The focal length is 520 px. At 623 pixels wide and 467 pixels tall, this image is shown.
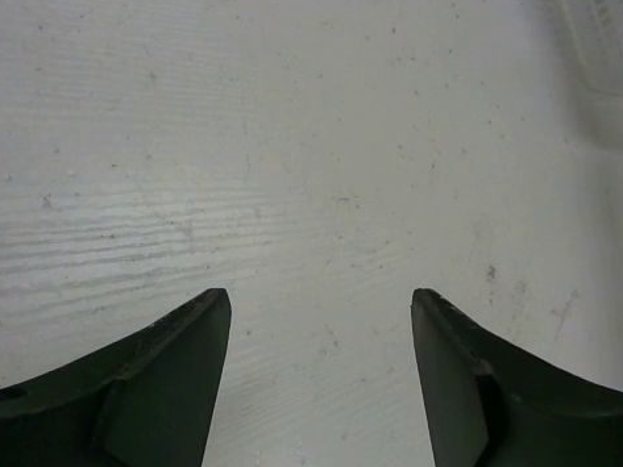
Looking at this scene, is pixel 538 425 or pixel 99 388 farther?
pixel 99 388

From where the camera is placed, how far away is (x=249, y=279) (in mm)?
214

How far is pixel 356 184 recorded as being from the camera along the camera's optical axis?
0.262m

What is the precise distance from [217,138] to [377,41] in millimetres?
130

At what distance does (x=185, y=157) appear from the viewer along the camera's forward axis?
0.692ft

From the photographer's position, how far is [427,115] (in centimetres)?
31.0

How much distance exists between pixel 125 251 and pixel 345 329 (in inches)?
4.06

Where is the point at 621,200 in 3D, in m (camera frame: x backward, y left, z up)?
(-0.446, -0.278, 0.030)

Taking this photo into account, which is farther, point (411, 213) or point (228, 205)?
point (411, 213)

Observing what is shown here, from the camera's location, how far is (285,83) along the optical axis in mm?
251

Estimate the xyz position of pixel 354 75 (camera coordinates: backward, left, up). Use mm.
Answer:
(-281, -24, 86)

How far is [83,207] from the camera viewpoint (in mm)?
184

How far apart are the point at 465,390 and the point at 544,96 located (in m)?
0.382

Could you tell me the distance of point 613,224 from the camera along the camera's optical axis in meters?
0.426

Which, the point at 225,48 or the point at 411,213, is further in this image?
the point at 411,213

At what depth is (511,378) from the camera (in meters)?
0.079

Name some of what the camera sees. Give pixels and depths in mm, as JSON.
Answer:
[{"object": "bench", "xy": [252, 92], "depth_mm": 238}]
